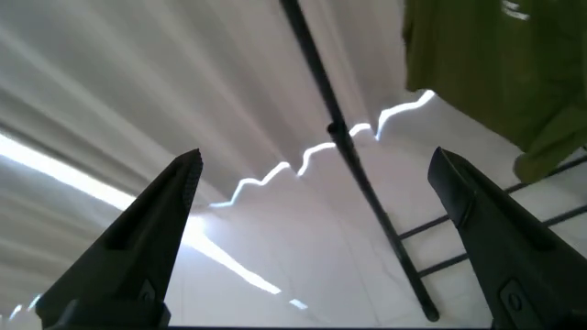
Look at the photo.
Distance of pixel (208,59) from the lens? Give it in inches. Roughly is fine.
41 in

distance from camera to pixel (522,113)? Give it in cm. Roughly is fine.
60 cm

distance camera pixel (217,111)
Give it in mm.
1213 mm

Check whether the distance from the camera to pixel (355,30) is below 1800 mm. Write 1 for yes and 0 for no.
1

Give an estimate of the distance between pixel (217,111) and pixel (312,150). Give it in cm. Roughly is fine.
52 cm

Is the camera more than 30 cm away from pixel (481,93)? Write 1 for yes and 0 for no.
1

